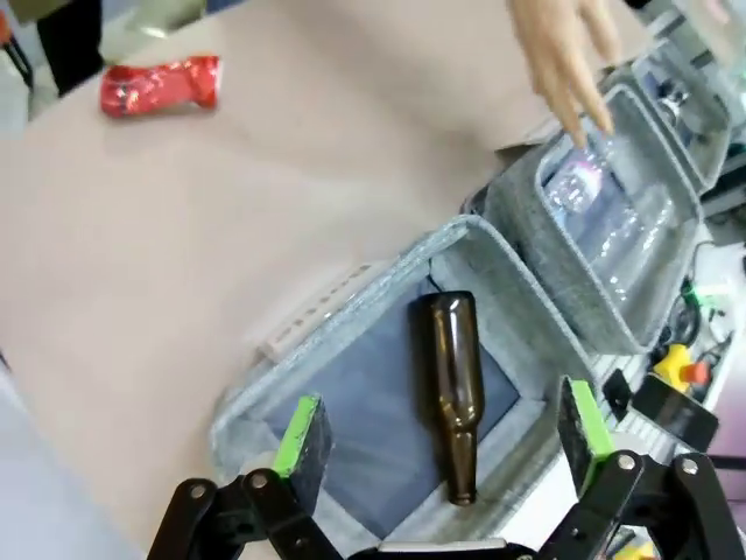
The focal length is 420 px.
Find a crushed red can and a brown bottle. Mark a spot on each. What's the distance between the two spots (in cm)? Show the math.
Crushed red can: pixel (133, 90), depth ~ 32.2 cm
Brown bottle: pixel (449, 312), depth ~ 34.6 cm
Difference in the image plane ~ 35.3 cm
Depth difference = 34.6 - 32.2 = 2.4 cm
Total distance = sqrt(difference in the image plane**2 + depth difference**2) = sqrt(35.3**2 + 2.4**2) = 35.4 cm
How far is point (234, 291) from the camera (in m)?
0.361
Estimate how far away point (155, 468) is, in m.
0.313
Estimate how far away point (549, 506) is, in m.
0.561
